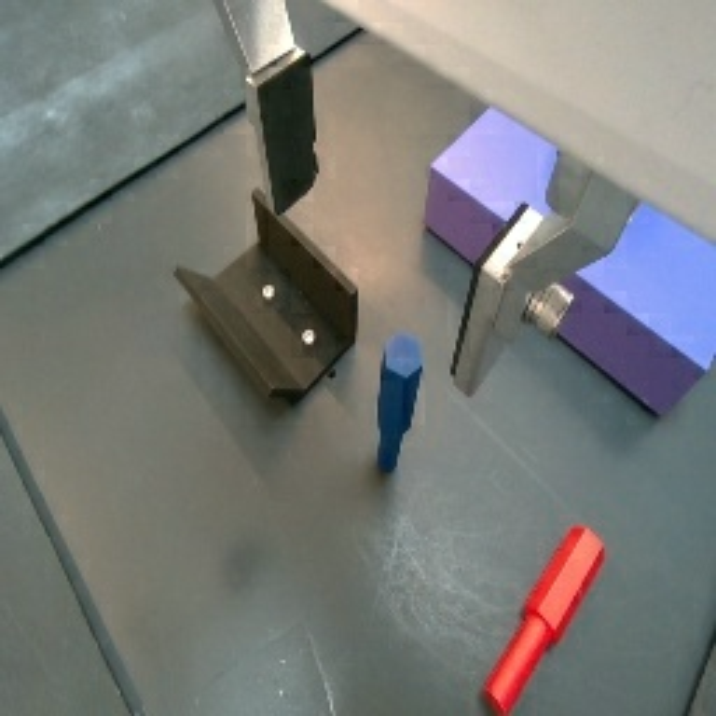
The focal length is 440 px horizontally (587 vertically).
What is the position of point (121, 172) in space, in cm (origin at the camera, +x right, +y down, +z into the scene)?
(-23.1, -14.1, 43.8)

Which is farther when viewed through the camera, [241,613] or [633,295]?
[633,295]

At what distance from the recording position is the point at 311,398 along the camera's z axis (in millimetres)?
337

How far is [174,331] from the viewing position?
36.4 centimetres

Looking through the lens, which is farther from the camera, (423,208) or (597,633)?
(423,208)

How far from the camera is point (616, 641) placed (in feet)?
0.866

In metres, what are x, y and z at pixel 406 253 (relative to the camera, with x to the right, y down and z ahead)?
(0.053, -0.072, 0.403)

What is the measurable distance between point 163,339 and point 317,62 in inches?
13.51

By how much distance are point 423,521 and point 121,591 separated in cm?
19.9

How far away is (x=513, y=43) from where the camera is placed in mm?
66

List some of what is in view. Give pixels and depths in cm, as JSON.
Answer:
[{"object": "peg", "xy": [398, 404], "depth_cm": 24.6}, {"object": "slab", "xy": [655, 295], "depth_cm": 31.3}, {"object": "fixture", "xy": [275, 309], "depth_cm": 36.6}]

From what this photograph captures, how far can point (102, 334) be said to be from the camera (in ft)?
1.188

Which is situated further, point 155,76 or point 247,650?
point 155,76

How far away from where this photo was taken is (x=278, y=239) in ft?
1.204

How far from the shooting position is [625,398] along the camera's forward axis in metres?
0.338

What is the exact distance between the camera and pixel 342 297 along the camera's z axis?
0.329m

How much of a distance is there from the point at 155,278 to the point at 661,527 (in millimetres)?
422

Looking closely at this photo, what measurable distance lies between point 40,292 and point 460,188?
14.60 inches
